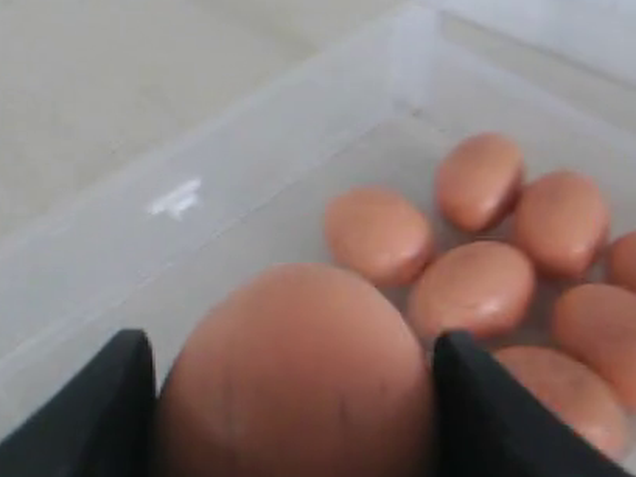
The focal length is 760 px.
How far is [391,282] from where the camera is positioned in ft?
1.121

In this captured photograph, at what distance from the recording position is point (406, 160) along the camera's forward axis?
1.456 ft

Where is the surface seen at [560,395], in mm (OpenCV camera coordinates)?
(90, 58, 294)

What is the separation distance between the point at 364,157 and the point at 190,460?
35.7cm

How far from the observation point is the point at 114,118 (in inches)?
18.84

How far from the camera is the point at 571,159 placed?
1.307 ft

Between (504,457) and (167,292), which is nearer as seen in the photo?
(504,457)

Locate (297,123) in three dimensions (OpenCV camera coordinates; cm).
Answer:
(-1.1, -6.1, 40.5)

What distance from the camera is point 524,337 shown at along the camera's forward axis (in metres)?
0.340

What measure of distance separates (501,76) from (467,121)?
4.0cm

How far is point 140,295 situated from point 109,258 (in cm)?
3.6

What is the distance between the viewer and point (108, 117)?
480 mm

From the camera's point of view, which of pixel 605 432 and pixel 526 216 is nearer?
pixel 605 432

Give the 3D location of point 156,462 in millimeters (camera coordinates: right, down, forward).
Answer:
(-22, 30, 105)

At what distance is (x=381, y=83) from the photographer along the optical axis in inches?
17.28

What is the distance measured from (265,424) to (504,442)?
0.100ft

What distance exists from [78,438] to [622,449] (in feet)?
0.836

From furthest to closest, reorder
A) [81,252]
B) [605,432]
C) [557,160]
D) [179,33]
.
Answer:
1. [179,33]
2. [557,160]
3. [81,252]
4. [605,432]

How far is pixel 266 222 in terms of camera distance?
41.8cm

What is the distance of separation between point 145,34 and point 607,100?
0.315 meters

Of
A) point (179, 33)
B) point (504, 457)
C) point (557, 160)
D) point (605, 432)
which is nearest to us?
point (504, 457)

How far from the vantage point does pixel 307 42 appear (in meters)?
0.525

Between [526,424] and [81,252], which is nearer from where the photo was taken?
[526,424]
